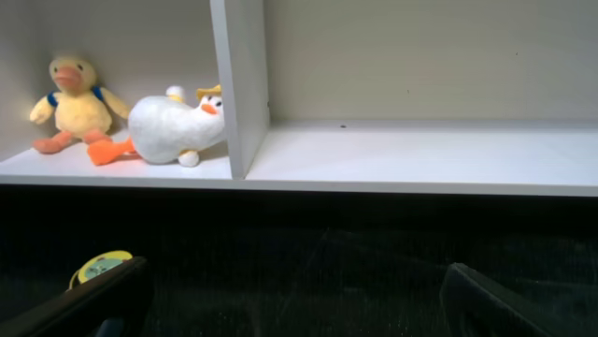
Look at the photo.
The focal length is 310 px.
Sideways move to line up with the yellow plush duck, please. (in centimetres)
left: 29.3
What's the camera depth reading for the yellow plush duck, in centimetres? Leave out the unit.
40.1
